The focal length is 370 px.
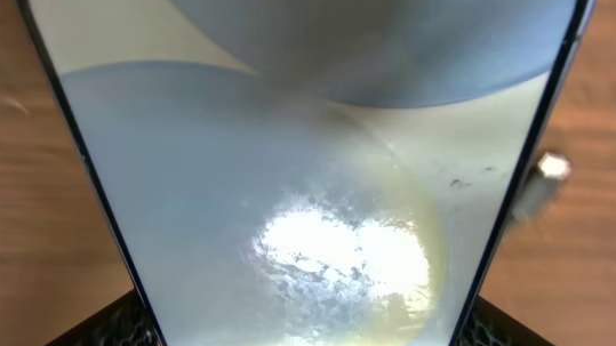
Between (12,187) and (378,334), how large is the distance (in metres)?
0.125

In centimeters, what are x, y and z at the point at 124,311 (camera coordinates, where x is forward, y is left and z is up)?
(7.9, 3.9, -3.0)

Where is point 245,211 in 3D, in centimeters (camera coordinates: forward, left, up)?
(7.0, 1.2, -0.7)

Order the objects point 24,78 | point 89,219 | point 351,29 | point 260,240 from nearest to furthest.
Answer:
1. point 351,29
2. point 260,240
3. point 24,78
4. point 89,219

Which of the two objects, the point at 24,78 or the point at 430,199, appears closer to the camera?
the point at 430,199

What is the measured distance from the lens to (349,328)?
0.281 feet

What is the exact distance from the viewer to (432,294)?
0.079 meters

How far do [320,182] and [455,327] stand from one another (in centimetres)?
5.0

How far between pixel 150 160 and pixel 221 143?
0.013 m

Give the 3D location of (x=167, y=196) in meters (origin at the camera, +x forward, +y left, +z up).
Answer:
(0.069, 0.026, -0.004)

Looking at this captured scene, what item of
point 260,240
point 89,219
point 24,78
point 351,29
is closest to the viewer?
point 351,29

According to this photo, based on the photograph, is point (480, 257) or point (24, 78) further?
point (24, 78)

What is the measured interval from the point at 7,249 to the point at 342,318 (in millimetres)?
139

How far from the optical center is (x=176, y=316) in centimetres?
8.6

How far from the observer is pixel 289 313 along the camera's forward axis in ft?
0.275

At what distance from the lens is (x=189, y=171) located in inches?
2.59

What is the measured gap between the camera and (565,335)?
242mm

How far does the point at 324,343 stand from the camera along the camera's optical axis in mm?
89

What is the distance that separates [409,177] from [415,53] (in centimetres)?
2.1

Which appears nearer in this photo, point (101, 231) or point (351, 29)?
point (351, 29)

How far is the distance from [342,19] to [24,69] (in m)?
0.088

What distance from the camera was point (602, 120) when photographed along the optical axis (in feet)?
0.384

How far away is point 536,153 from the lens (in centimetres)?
12.5
